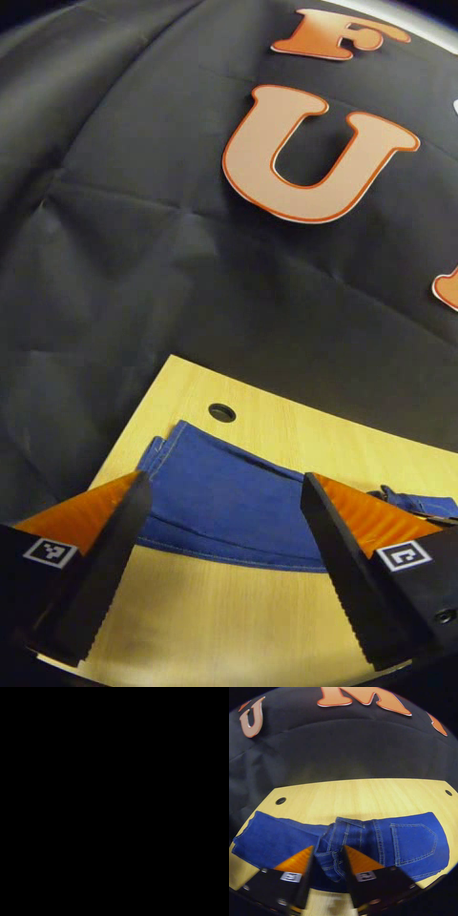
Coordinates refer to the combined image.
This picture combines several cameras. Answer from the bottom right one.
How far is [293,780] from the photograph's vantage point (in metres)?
0.490

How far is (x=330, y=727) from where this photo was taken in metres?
0.278

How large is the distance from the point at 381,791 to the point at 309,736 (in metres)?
0.382

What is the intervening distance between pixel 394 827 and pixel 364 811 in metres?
0.128

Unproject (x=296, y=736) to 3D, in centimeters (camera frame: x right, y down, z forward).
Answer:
(-17.2, -30.1, 29.5)

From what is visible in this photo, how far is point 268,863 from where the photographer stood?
0.157 meters

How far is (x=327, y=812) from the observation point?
33.6 centimetres

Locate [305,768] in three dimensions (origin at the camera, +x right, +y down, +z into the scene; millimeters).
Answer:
(-173, -178, 429)

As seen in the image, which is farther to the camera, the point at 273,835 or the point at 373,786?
the point at 373,786

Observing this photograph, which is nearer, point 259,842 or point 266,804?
point 259,842

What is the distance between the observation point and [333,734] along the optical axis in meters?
0.306

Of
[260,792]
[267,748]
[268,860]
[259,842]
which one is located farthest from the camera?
[260,792]

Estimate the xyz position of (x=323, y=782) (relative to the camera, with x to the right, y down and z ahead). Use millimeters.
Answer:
(-99, -112, 497)

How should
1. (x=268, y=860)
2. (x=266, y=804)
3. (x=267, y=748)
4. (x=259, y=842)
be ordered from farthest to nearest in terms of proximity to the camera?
(x=266, y=804), (x=267, y=748), (x=259, y=842), (x=268, y=860)

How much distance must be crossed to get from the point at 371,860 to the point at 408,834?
15.2 cm

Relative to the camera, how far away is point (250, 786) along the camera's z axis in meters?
0.477

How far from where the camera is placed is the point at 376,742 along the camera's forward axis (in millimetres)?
324

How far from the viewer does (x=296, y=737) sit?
30.0 cm

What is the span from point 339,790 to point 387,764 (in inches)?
10.17

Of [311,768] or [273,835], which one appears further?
[311,768]

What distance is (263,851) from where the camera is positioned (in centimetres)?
18.6

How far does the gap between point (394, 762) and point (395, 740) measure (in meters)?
0.119

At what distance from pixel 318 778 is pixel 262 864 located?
463 millimetres
